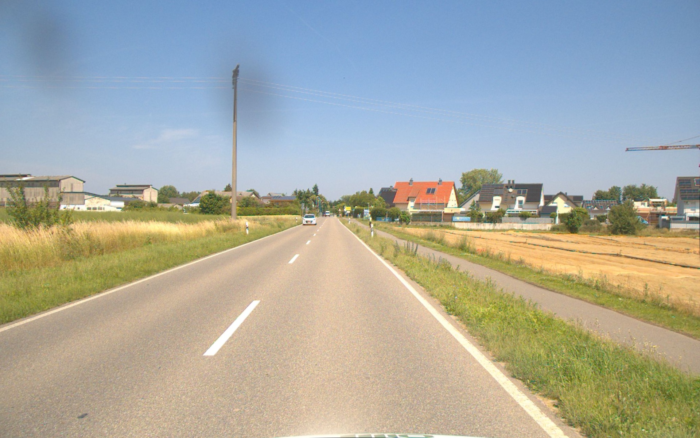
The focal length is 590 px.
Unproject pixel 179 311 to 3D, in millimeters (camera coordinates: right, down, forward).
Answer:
(-2783, 1439, 9279)

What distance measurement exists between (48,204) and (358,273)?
446 inches

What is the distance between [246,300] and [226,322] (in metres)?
2.16

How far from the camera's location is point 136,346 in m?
6.87

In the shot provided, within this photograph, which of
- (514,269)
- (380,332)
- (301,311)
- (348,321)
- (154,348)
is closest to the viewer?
(154,348)

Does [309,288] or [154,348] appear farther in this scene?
[309,288]

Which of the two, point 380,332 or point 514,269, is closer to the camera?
point 380,332

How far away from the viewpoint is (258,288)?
1212 centimetres

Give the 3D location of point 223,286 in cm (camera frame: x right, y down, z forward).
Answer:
(-279, 142, 1244)

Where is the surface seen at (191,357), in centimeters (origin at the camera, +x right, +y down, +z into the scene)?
(-176, 145, 630)

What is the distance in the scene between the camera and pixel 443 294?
11.3 m

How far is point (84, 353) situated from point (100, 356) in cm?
21

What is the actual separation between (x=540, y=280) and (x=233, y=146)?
30.5 m

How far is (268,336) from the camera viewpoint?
24.2 feet

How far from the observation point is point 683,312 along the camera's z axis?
43.7 feet

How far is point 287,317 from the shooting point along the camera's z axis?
8807mm

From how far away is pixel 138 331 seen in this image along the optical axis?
7.69 m

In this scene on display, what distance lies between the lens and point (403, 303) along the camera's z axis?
34.5 ft

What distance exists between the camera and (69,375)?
5.65m

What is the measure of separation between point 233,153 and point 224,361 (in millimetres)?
39633

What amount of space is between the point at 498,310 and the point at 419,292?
9.44 ft

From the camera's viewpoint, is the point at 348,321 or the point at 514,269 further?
the point at 514,269

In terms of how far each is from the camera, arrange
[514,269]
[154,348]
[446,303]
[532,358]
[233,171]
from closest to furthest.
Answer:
[532,358] → [154,348] → [446,303] → [514,269] → [233,171]
